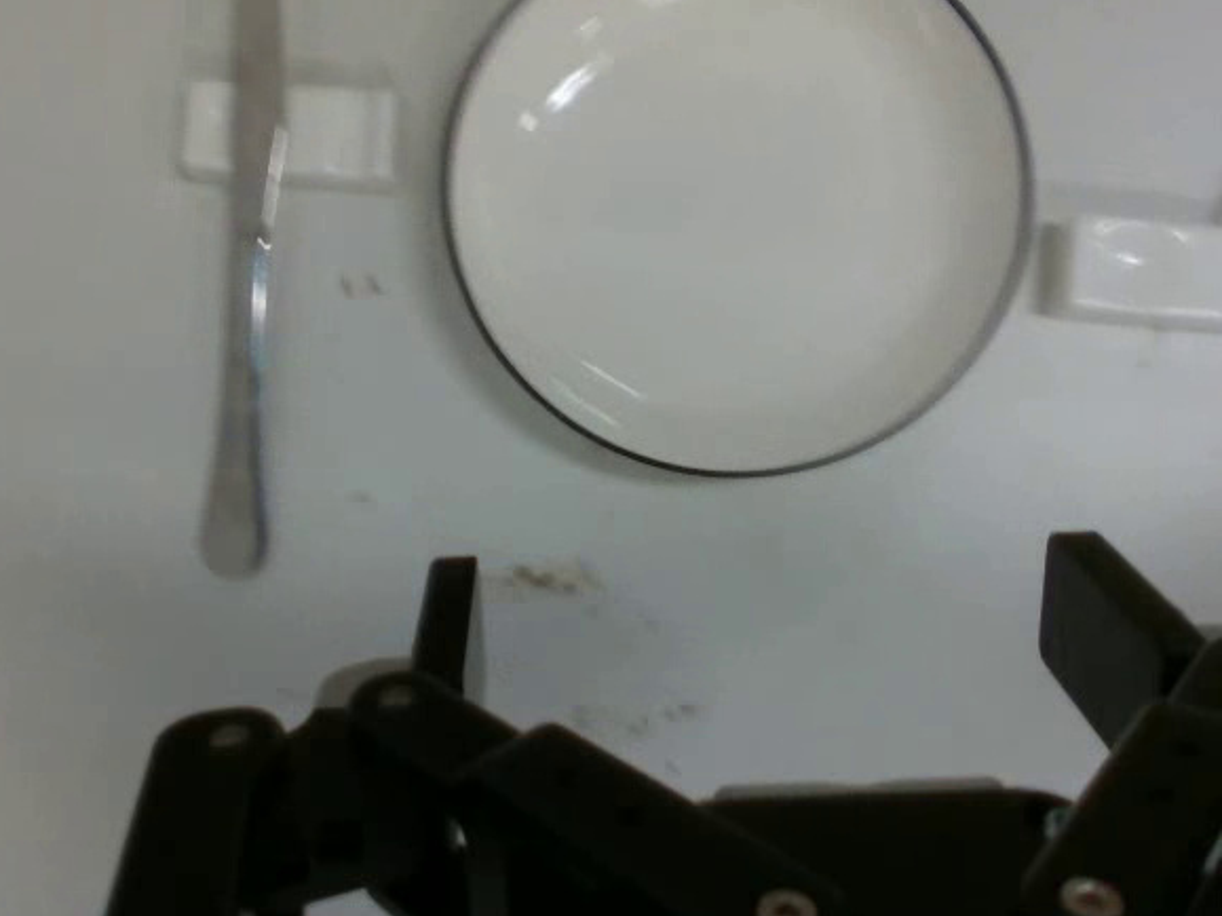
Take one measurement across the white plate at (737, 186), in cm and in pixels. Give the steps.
Actual size ≈ 18.6 cm
Edge pixels: (446, 200), (1028, 200)
Apparent size = 1028 - 446 = 582 px
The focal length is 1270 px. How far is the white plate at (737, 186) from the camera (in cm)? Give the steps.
Distance from the camera = focal length * actual size / apparent size = 1270 * 18.6 / 582 = 40.6 cm
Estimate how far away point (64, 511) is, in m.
0.444
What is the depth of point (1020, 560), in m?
0.418
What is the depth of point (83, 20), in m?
0.464
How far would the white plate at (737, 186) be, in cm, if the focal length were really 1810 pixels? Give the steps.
Distance from the camera = focal length * actual size / apparent size = 1810 * 18.6 / 582 = 57.8 cm
